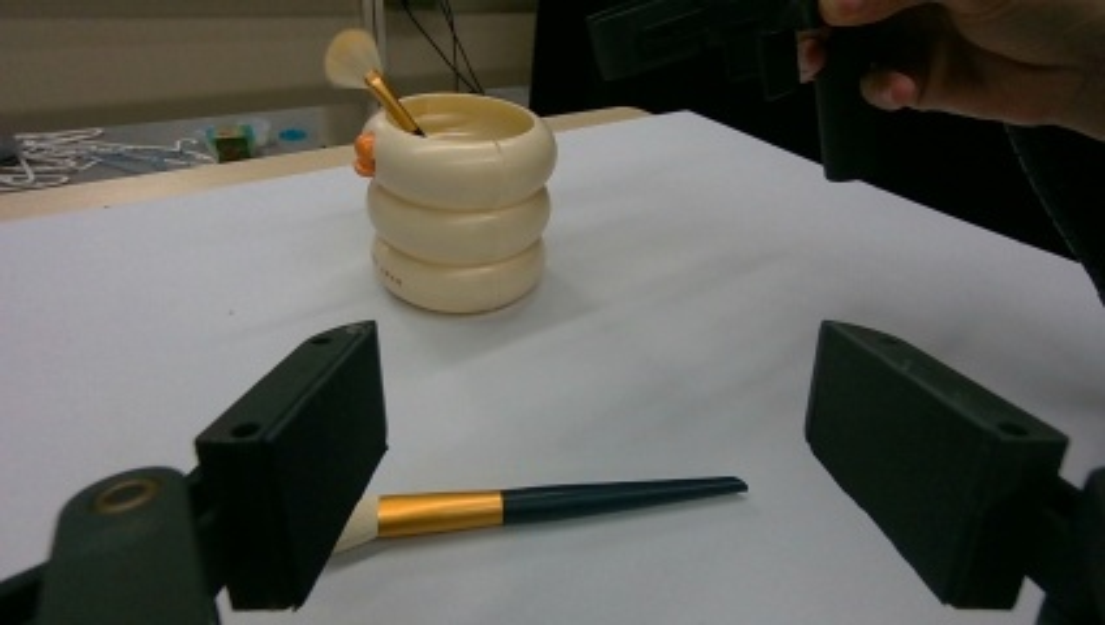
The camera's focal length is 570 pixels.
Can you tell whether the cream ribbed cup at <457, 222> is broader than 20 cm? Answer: No.
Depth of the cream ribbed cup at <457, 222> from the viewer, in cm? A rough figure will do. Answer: 28 cm.
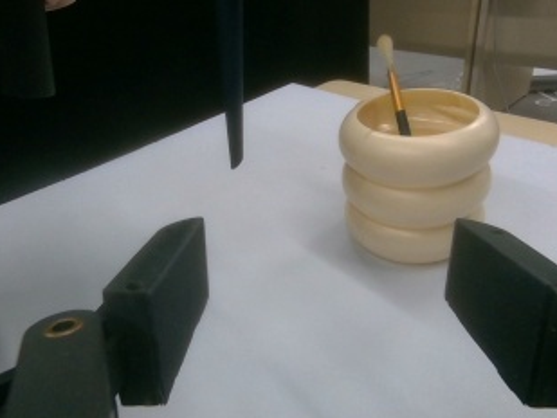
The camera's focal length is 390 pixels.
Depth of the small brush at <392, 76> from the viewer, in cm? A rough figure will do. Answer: 28 cm.
